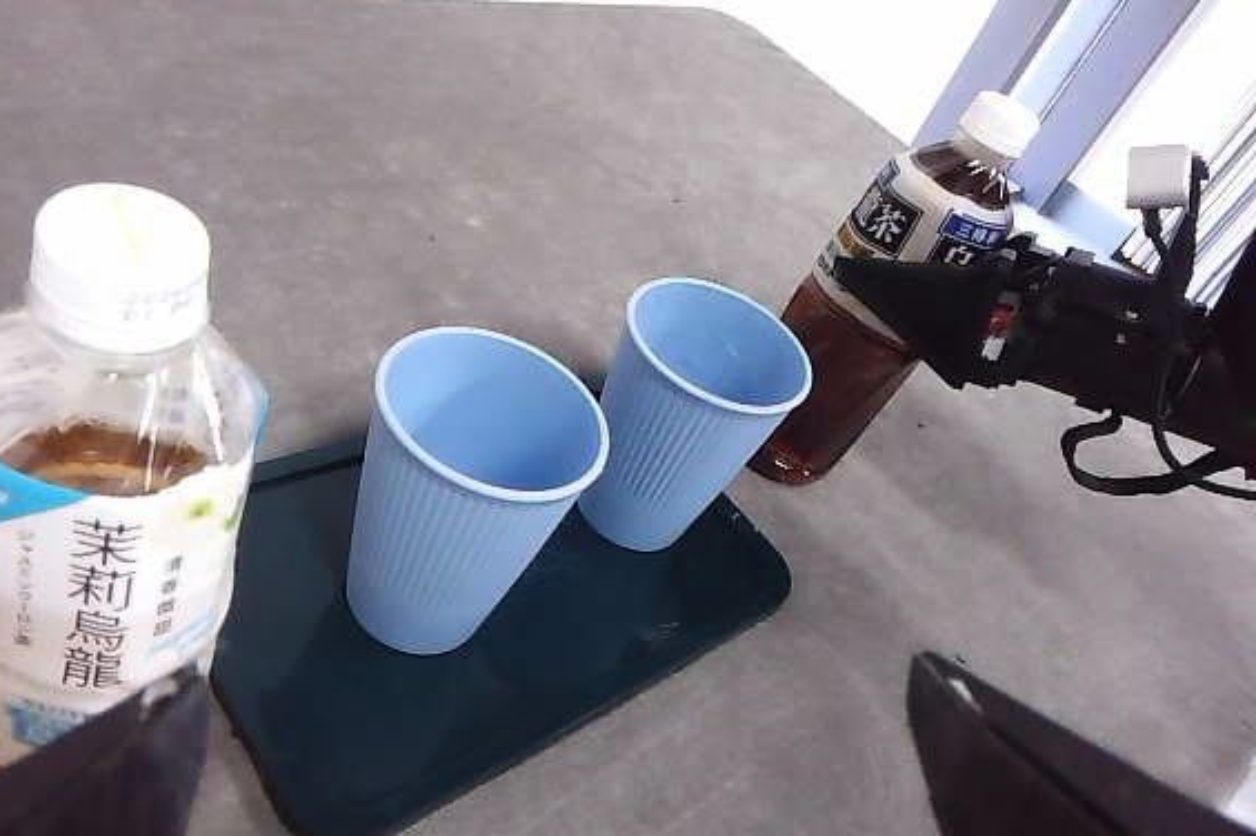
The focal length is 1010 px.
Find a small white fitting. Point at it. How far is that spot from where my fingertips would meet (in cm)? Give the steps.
Where the fingertips would meet: pixel (569, 689), depth ≈ 12.3 cm
Small white fitting: pixel (1161, 178), depth ≈ 41.2 cm
Ahead = object depth - fingertip depth = 41.2 - 12.3 = 28.9 cm
Right of the fingertips ≈ 24.2 cm
Down from the fingertips ≈ -13.8 cm
Total distance = sqrt(ahead^2 + right^2 + down^2) = sqrt(28.9^2 + 24.2^2 + (-13.8)^2) = 40.1 cm
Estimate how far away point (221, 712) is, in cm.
35.7
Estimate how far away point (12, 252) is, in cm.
48.0
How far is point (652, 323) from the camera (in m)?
0.449
